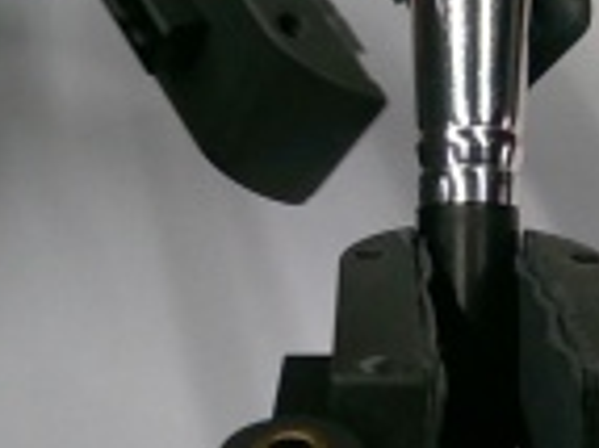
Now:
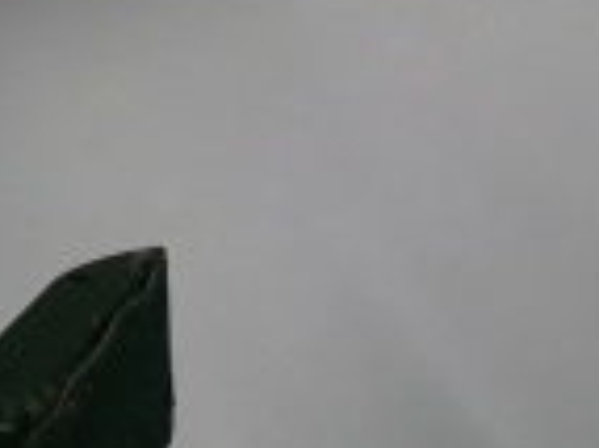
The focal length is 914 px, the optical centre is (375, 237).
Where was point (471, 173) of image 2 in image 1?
out of view
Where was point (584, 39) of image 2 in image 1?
out of view
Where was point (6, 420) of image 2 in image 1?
on the gripper
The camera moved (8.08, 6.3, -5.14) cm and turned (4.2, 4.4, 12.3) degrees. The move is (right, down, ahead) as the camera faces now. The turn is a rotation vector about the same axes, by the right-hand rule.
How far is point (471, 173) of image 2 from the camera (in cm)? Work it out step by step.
In image 1: out of view, so can't triangulate
Depth by eye ~ 23.7 cm
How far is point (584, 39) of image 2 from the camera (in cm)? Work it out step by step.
In image 1: out of view, so can't triangulate
Depth by eye ~ 26.1 cm
